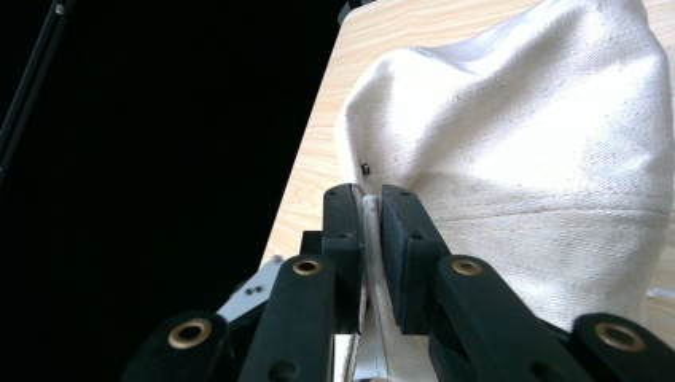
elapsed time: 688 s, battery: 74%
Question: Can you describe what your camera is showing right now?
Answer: My black gripper fingers are at a piece of off-white fabric, with a fold of it between them. The fabric is bunched up on a light wooden table, and the area to the left of the table is very dark.

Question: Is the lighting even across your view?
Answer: No, the right side is brightly lit, while the area on the left is almost completely black.

Question: Compare the spot at pixel (559, 241) with the spot at pixel (21, 132): which one is closer to the camera? Answer in a sentence.
Answer: Of the two, the spot at pixel (559, 241) and the spot at pixel (21, 132), the one nearest the camera is the spot at pixel (559, 241).

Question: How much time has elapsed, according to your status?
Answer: 688 s

Question: If you measured straight from the white cloth seen at (540, 144) to the spot at pixel (21, 132) with a ruler, what would you get? Answer in a sentence.
Answer: A straight line from the white cloth seen at (540, 144) to the spot at pixel (21, 132) would be 42.9 in long.

Question: Would you say the spot at pixel (451, 77) sits under 2 in away from the camera? Yes or no?
Answer: no

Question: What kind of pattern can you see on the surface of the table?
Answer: The table has a light wood-grain pattern.

